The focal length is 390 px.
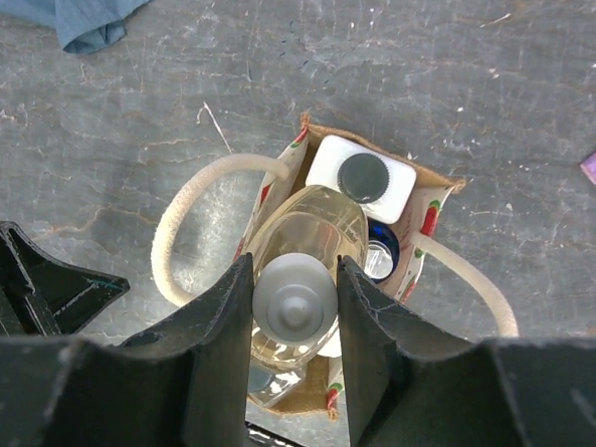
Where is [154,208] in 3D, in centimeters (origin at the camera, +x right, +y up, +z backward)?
(-16.9, 1.8, -46.4)

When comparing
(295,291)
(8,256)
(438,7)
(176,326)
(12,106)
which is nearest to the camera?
(176,326)

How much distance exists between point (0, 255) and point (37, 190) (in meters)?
0.230

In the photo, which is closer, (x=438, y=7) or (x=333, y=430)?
(x=438, y=7)

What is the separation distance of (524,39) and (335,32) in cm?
20.7

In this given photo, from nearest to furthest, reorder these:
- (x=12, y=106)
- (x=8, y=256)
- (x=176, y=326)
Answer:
(x=176, y=326)
(x=8, y=256)
(x=12, y=106)

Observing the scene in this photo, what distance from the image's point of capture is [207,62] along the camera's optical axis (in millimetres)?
446

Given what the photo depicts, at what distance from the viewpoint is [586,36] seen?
0.420 m

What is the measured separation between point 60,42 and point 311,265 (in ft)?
1.431

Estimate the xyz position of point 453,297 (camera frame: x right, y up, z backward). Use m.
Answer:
(0.181, -0.086, -0.452)

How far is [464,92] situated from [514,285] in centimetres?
22.7

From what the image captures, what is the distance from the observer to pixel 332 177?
28.3cm

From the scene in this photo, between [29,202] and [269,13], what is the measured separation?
361mm

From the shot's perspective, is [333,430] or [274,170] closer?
[274,170]

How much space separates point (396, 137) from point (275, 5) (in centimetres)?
19.9

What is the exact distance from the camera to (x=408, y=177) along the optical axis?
0.285m

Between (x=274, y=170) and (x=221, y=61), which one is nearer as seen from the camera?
(x=274, y=170)

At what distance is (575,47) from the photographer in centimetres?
42.2

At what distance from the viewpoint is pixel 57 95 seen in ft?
1.507

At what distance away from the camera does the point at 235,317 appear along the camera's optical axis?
0.322 feet

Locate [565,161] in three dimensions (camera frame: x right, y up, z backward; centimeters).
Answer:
(29.9, 7.0, -43.2)

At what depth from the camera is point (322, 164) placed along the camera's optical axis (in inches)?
11.27

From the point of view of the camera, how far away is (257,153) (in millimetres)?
451
